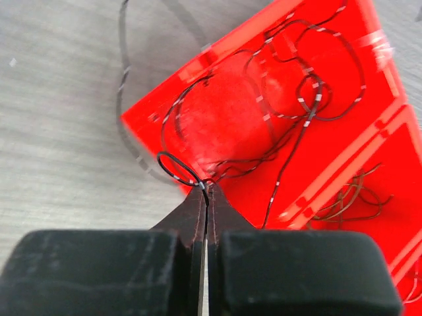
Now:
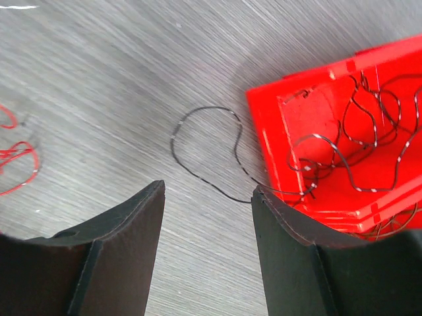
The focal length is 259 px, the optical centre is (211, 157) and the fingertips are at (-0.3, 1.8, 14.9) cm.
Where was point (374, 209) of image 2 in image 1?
[303, 203]
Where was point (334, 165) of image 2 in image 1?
[261, 155]
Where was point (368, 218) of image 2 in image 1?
[298, 215]
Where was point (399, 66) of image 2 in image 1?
[302, 17]
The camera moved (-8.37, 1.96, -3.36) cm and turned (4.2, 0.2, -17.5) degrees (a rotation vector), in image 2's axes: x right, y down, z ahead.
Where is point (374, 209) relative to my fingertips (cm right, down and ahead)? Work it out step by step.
Match in image 1: (303, 203)
Lens distortion: small
With the camera's turn undone = (303, 203) rotated by (-4.2, -0.2, 17.5) degrees = (282, 249)
Disparity in x = 282 - 374 = -92 px
Pixels from centre = 282 - 211 = 71 px
Depth = (focal length * move right - pixels from centre * move ahead) / disparity = (259 * (-8.37) - 71 * (-3.36)) / (-92) = (-2167.83 - (-238.56)) / (-92) = -1929.27 / (-92) = 21.0 cm
Right of the camera: about 13.4 cm
Down from the camera: about 4.3 cm
Offset = (right, down, depth) - fingertips = (13.4, 4.3, 21.0) - (-0.3, 1.8, 14.9) = (13.7, 2.5, 6.1) cm
Is that point where the fingertips would close? no
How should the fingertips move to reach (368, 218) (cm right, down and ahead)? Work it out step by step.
Match in image 1: (298, 215)
Lens distortion: small
With the camera's turn undone = (298, 215) rotated by (-4.2, -0.2, 17.5) degrees = (274, 259)
Disparity in x = 274 - 368 = -94 px
Pixels from centre = 274 - 211 = 63 px
Depth = (focal length * move right - pixels from centre * move ahead) / disparity = (259 * (-8.37) - 63 * (-3.36)) / (-94) = (-2167.83 - (-211.68)) / (-94) = -1956.15 / (-94) = 20.8 cm
Right of the camera = (x - centre x) * depth / focal length = (368 - 211) * 20.8 / 259 = 12.6 cm
Down from the camera = (y - centre y) * depth / focal length = (218 - 157) * 20.8 / 259 = 4.9 cm
Offset = (right, down, depth) - fingertips = (12.6, 4.9, 20.8) - (-0.3, 1.8, 14.9) = (12.9, 3.1, 5.9) cm
Is that point where the fingertips would close? no
